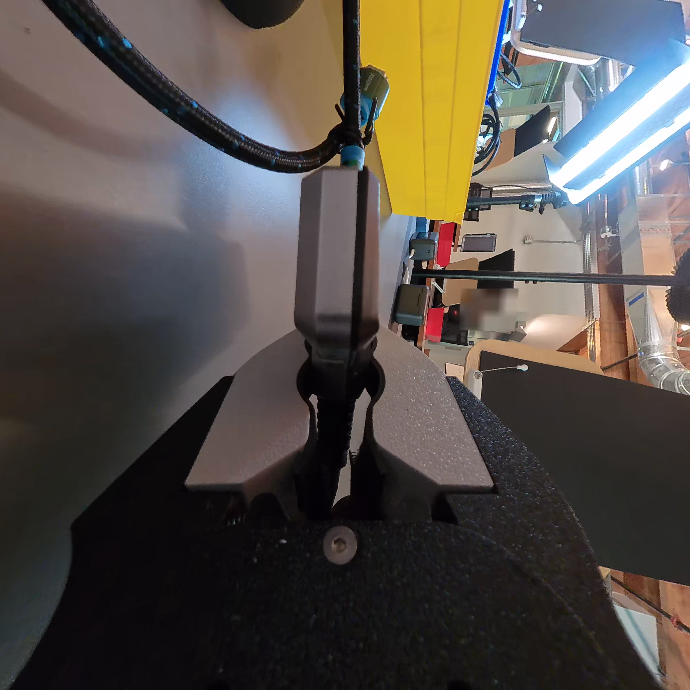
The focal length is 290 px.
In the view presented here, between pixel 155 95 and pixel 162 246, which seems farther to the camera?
pixel 162 246

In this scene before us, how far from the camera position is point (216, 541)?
0.050 meters

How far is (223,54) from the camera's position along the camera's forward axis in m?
0.111

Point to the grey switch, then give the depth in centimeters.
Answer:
(328,254), 6.9 centimeters

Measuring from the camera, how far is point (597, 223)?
4246 mm

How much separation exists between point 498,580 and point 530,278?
69.88 inches

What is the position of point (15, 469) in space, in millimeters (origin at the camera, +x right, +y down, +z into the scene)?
(-79, 30, 69)

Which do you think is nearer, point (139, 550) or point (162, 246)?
point (139, 550)

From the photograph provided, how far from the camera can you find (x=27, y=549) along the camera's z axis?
0.073m

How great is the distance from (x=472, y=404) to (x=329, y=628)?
6.4cm

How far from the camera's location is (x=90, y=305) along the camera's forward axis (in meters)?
0.080

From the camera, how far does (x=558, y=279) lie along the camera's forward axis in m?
1.467

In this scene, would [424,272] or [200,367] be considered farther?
[424,272]

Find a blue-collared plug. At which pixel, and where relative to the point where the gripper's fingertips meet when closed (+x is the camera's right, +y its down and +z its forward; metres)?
(352,156), offset (0.005, -0.067, -0.028)

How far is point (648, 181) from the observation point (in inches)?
129.80

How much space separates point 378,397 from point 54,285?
0.090 m

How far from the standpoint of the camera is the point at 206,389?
0.125 metres

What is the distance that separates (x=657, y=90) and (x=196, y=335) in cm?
111.6

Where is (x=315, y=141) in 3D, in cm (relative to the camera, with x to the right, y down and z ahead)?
(-1.9, -13.2, 18.7)
